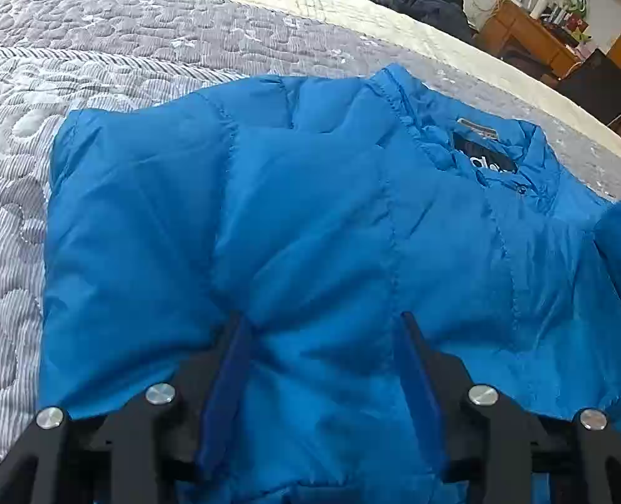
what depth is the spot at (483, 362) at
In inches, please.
5.6
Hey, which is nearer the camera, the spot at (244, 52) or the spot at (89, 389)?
spot at (89, 389)
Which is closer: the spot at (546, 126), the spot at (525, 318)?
spot at (525, 318)
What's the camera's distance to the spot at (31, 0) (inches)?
9.4
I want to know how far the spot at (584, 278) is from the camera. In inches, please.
7.1
